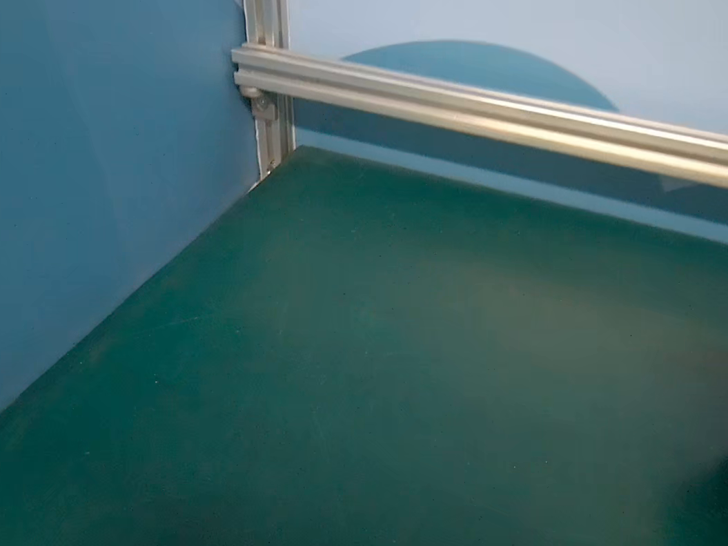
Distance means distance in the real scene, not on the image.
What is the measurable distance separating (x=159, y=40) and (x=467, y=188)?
0.946ft

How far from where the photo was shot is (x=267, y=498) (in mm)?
223

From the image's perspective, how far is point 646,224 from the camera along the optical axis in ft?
1.44

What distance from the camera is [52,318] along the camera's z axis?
0.31 m

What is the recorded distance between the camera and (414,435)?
25.5 cm

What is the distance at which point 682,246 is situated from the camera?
41.7 centimetres

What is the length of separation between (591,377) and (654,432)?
1.78 inches

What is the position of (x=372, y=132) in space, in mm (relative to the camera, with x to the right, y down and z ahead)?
(9, -136, 508)

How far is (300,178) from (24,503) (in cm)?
31.9

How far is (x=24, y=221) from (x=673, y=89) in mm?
500

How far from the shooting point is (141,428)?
9.75 inches

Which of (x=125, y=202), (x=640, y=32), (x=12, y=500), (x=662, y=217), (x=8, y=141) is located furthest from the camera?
(x=662, y=217)

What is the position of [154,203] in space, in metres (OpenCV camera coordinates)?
(-0.174, -0.051, 0.393)

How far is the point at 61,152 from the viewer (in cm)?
31.0

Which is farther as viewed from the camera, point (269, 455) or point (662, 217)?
point (662, 217)

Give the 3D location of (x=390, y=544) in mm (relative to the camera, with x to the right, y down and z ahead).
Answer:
(13, 122, 210)

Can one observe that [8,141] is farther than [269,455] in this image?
Yes

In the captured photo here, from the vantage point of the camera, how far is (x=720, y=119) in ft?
1.32

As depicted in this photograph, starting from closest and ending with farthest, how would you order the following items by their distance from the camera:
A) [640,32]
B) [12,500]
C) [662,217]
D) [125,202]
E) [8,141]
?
[12,500], [8,141], [125,202], [640,32], [662,217]

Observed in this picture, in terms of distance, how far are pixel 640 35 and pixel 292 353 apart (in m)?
0.37

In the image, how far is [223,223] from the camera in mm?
394

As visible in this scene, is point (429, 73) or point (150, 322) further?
point (429, 73)

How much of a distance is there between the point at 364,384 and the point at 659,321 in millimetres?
230
